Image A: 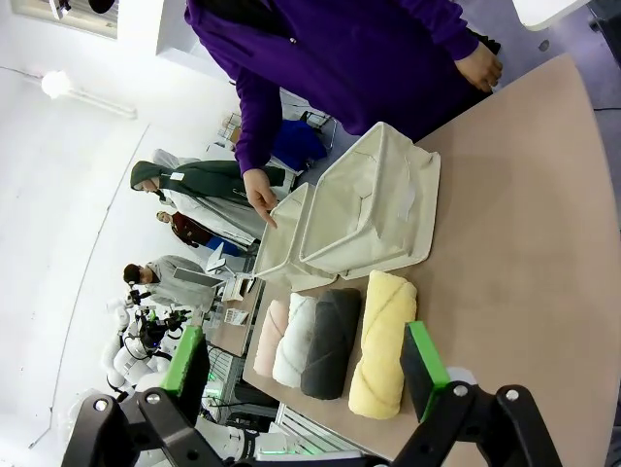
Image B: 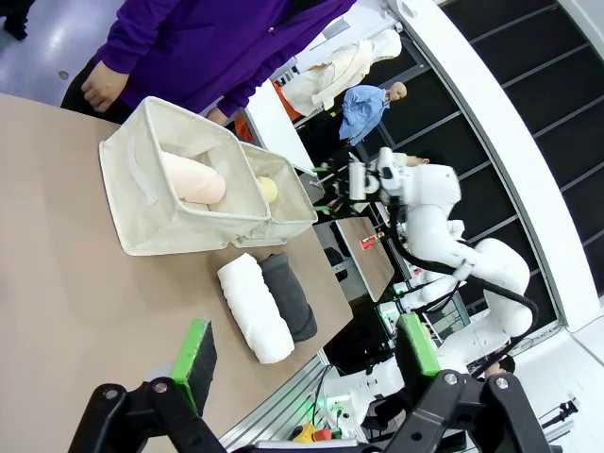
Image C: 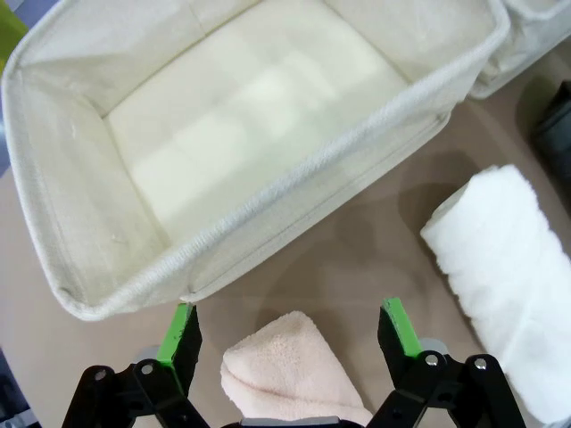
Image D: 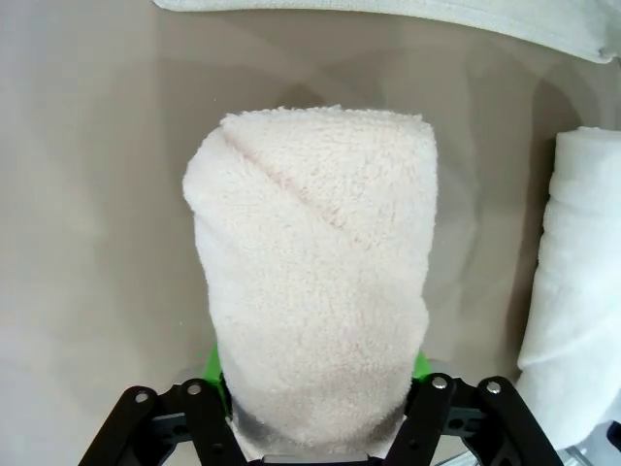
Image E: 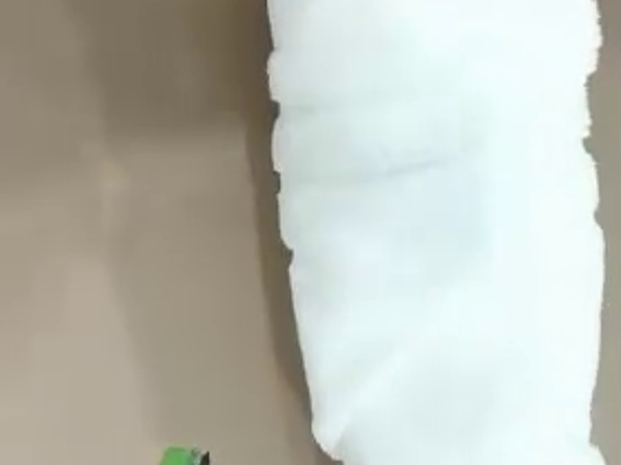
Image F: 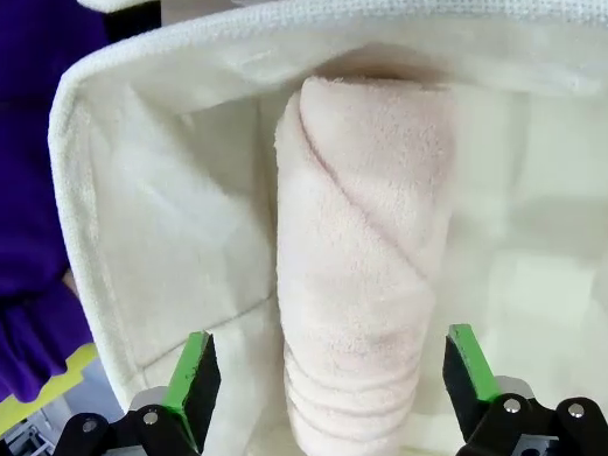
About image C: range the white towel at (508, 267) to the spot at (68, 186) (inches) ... 11.1
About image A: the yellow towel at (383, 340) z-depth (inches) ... 19.4
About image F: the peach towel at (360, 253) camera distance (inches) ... 6.1
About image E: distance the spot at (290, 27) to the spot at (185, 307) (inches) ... 3.5
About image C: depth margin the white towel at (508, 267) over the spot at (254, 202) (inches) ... 1.7
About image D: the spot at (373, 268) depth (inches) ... 3.5
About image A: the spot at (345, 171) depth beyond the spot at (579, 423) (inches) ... 21.5
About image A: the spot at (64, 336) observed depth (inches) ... 163.7
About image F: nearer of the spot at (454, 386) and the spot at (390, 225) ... spot at (454, 386)
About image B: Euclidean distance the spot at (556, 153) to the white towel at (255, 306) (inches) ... 173.4
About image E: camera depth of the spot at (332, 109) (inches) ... 7.6
